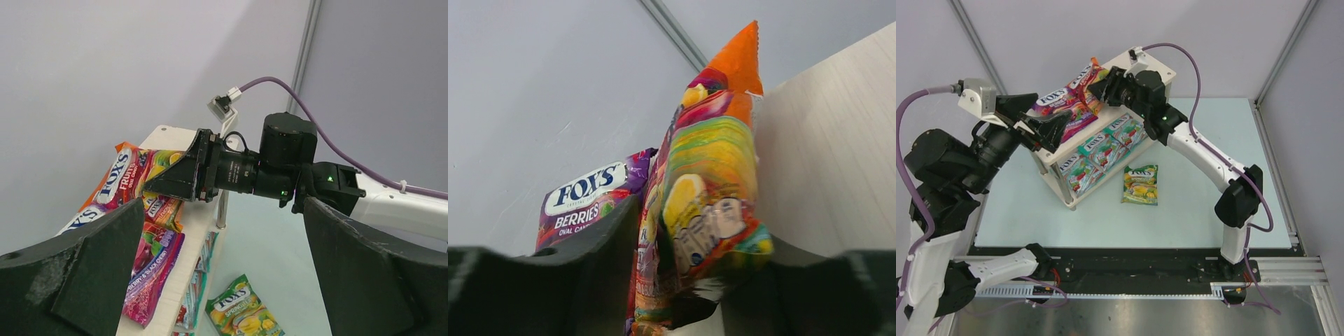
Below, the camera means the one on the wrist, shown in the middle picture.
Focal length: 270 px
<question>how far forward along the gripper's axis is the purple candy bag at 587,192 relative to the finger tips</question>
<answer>Estimated 4.8 centimetres.</answer>
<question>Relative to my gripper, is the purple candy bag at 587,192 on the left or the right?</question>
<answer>Left, I think.</answer>
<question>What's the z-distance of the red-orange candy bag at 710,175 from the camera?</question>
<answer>Looks like 9.0 centimetres.</answer>
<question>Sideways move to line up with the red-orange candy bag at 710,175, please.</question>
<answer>Maybe 1.3 centimetres right.</answer>
